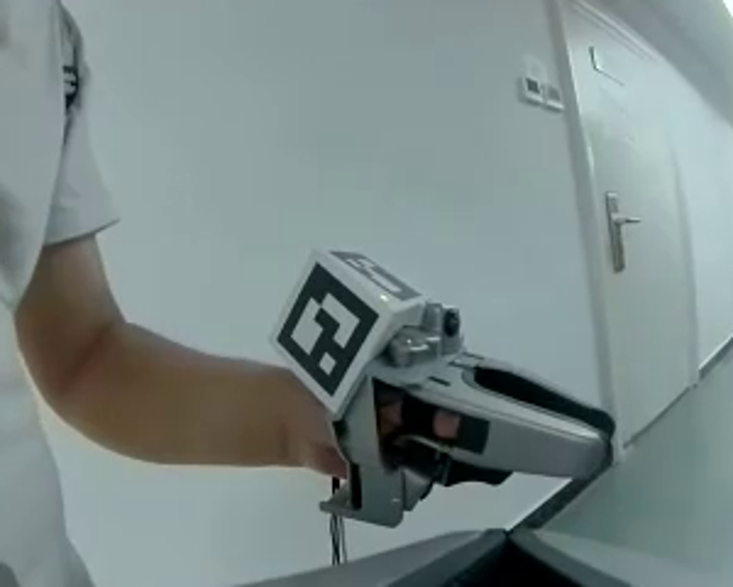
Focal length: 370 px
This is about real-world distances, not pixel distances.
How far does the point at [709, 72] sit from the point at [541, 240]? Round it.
Around 325 centimetres.

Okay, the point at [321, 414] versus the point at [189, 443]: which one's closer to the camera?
The point at [321, 414].

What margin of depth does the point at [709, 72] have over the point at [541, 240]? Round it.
Around 108 centimetres.

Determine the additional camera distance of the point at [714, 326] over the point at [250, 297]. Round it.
Around 105 centimetres.

